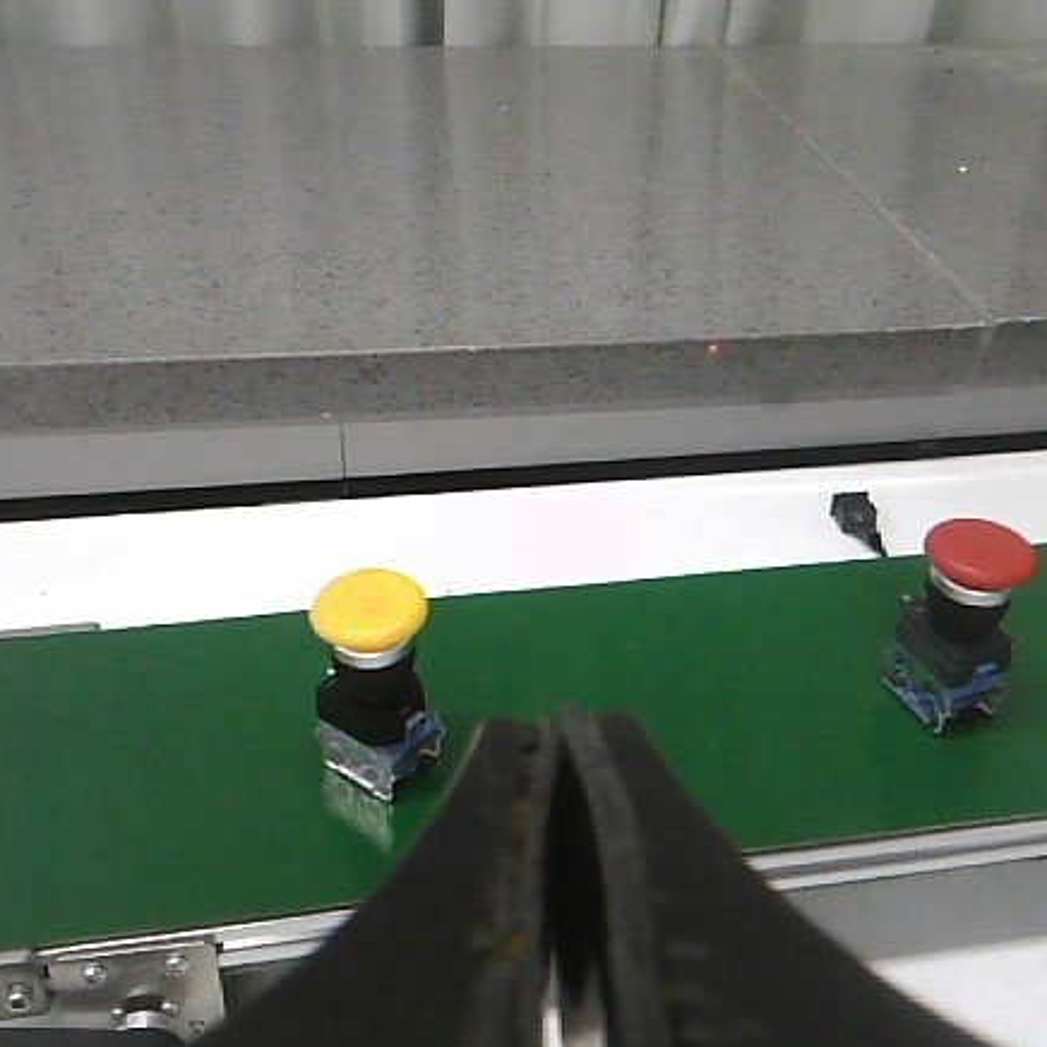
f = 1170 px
the red button seen at (x=978, y=553) width (centimetres): 3.7
width of the yellow button seen at (x=371, y=611) (centimetres): 3.6
the red button seen at (x=978, y=553) to the yellow button seen at (x=371, y=611) straight line (centimetres): 21.0
